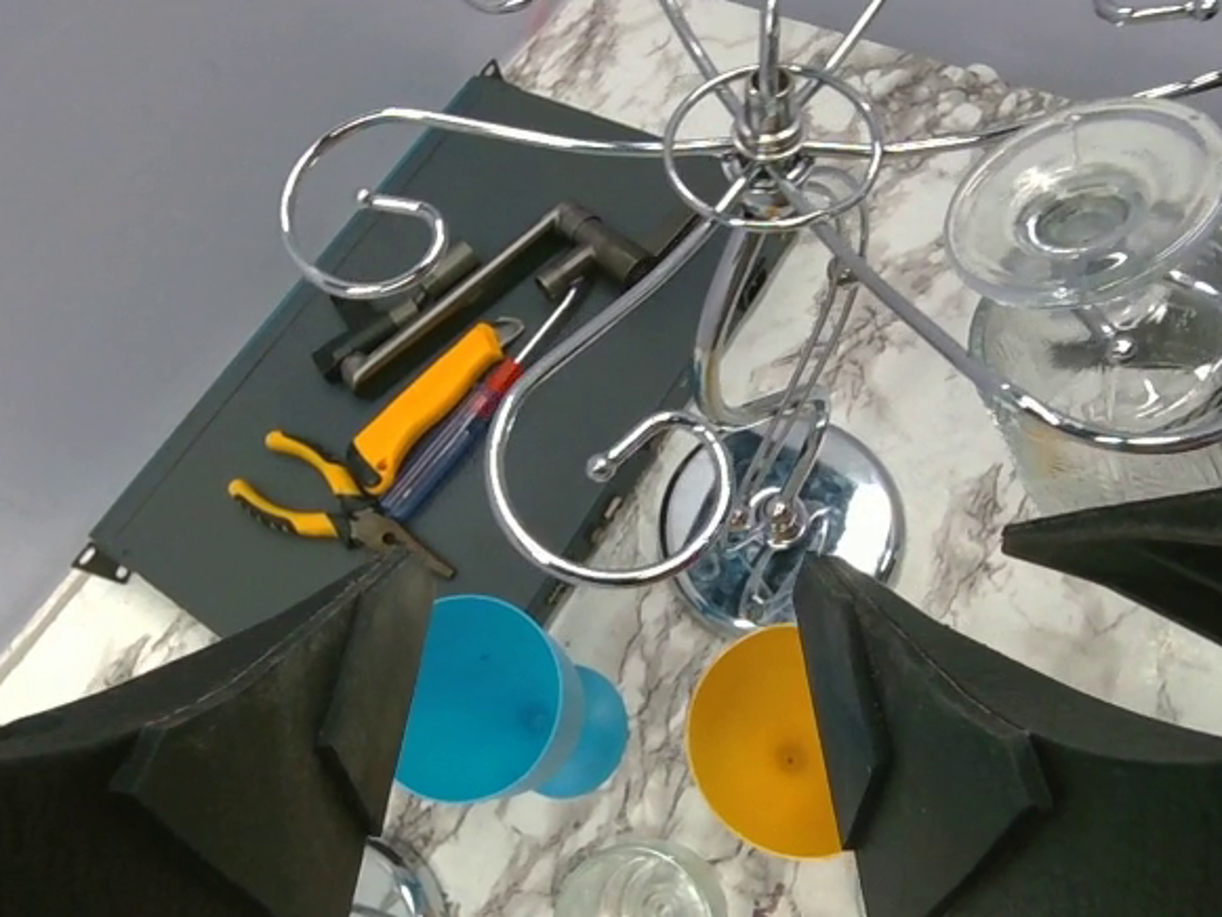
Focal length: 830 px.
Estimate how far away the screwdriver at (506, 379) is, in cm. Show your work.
Physical size ≈ 18.6 cm
Edge pixels: (388, 511), (582, 296)
Size in the image = √((582 − 388)² + (511 − 296)²) = 290 px
Distance from the camera = focal length × physical size / size in the image = 830 × 18.6 / 290 = 53.2 cm
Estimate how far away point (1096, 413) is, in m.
0.197
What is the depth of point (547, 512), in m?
0.490
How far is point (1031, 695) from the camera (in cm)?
8.3
